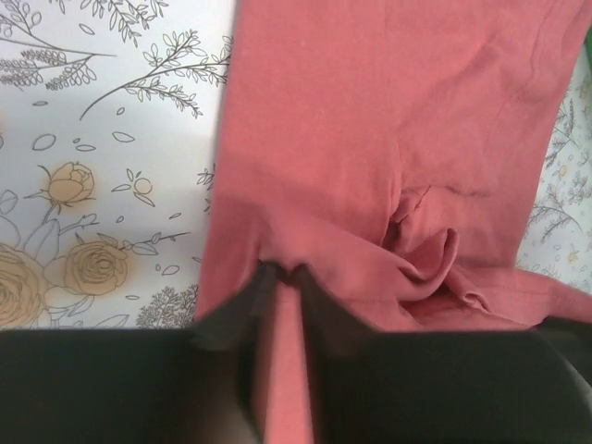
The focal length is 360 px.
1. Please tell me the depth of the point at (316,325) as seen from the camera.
About 8.3 cm
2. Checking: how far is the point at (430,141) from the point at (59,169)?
About 19.5 cm
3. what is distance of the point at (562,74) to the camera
About 25.8 cm
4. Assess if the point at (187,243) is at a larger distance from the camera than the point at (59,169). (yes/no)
Yes
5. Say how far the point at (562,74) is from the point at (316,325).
About 29.0 cm
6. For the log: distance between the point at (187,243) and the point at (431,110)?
About 16.1 cm
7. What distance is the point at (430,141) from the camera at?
About 21.6 cm
